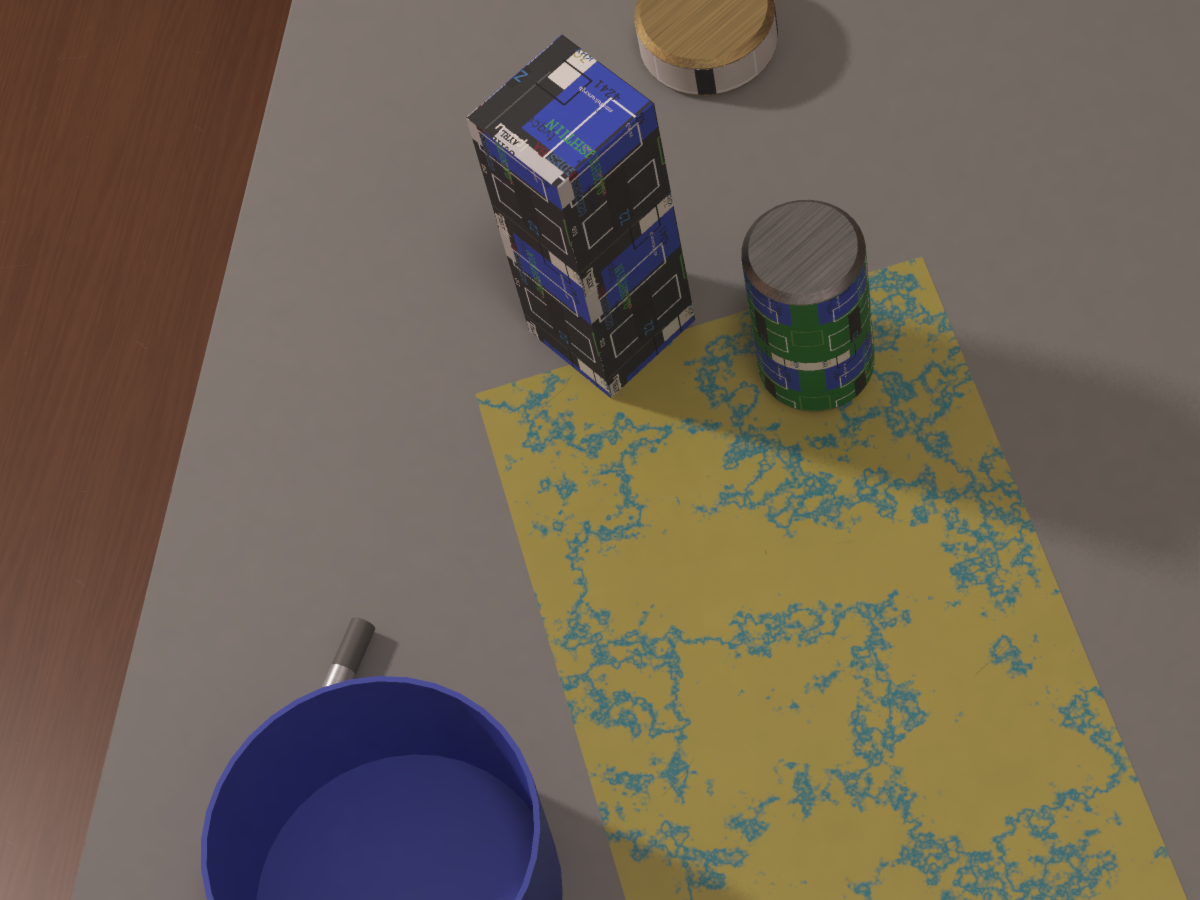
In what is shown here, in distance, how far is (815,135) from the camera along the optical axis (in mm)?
1598

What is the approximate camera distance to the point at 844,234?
1.416m

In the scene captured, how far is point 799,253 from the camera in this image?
1414mm

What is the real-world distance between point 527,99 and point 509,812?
0.372m

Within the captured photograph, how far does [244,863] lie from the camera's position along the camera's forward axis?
138.5 centimetres

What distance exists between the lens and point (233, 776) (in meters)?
1.349

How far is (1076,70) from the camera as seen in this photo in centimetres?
159.6

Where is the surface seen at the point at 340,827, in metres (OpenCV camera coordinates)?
(-0.137, 0.200, 1.419)

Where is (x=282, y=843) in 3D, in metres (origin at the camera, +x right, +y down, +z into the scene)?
(-0.168, 0.208, 1.419)

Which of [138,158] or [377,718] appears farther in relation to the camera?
[138,158]

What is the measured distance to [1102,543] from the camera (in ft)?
4.742

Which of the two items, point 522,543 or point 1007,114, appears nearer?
point 522,543

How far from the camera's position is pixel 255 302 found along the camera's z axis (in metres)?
1.593

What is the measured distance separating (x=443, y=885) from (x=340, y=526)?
0.227m

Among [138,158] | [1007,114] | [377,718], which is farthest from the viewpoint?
[138,158]

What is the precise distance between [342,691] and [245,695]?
0.125m

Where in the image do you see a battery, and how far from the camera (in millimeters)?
(350, 652), 1457 millimeters

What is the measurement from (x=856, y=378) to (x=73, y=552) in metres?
1.261

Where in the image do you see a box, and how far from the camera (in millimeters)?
(585,213), 1379 millimeters
